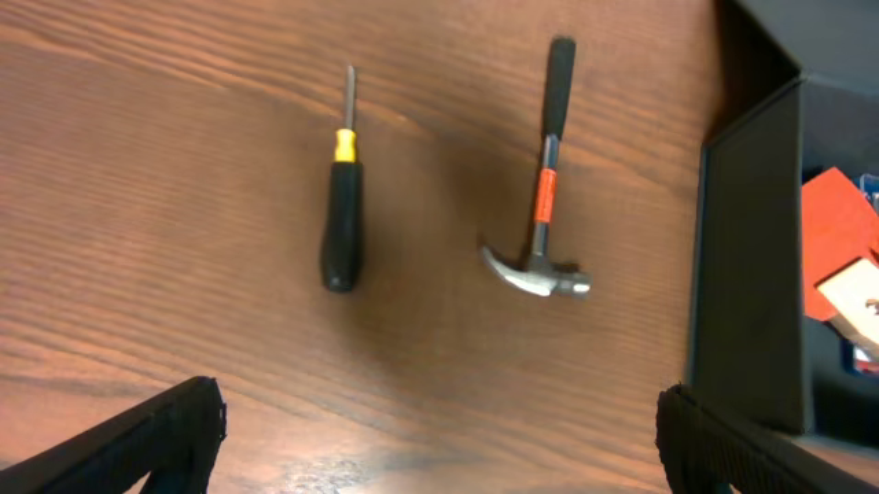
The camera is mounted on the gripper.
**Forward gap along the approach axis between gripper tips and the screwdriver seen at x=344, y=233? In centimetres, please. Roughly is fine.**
16 centimetres

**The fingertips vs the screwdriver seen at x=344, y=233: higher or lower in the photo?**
lower

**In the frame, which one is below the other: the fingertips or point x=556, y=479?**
point x=556, y=479

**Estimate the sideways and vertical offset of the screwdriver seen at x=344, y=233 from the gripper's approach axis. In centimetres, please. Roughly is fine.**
6 centimetres left; 3 centimetres down

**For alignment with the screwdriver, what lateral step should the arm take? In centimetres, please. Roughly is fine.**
6 centimetres left

